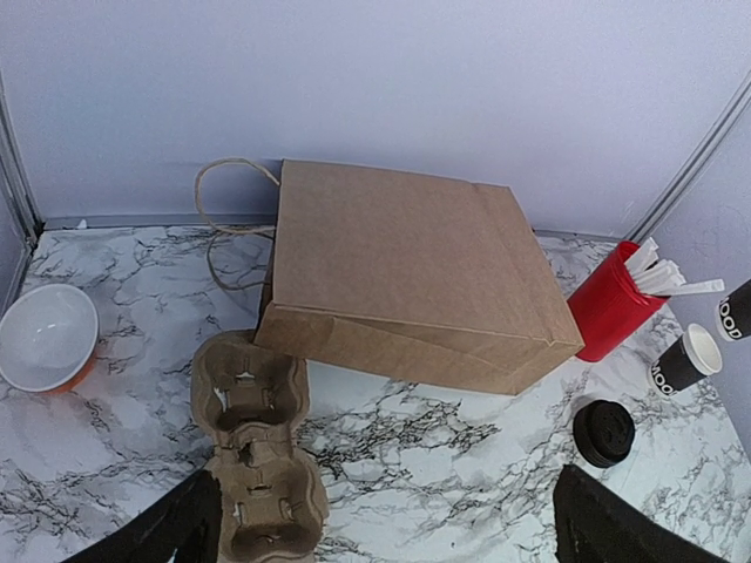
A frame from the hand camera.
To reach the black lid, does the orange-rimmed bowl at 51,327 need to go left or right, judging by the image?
right
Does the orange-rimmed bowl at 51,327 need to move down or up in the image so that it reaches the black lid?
down
